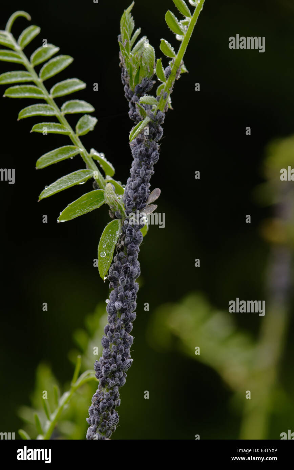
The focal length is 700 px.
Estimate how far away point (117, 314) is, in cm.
14.2
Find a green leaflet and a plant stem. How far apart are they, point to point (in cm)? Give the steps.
Green leaflet: at (108, 246), depth ≈ 14.2 cm
Plant stem: at (59, 114), depth ≈ 16.4 cm
Offset across the image ≈ 3.3 cm
Depth offset = 16.4 - 14.2 = 2.2 cm
Distance = √(offset across the image² + depth offset²) = √(3.3² + 2.2²) = 4.0 cm
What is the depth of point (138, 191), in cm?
14.1
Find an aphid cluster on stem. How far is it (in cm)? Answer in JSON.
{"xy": [123, 275], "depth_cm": 14.1}
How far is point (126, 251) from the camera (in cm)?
14.2
